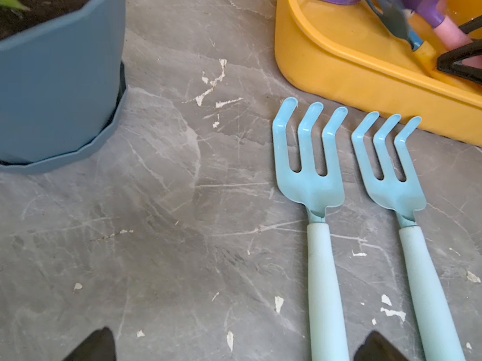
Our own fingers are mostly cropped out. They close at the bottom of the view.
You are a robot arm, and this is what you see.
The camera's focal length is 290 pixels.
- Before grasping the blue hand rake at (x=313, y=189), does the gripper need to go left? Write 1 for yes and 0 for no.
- 0
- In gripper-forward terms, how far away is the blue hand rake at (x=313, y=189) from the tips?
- about 160 mm
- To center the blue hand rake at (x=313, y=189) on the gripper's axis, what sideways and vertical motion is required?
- 72 mm to the right; 31 mm down
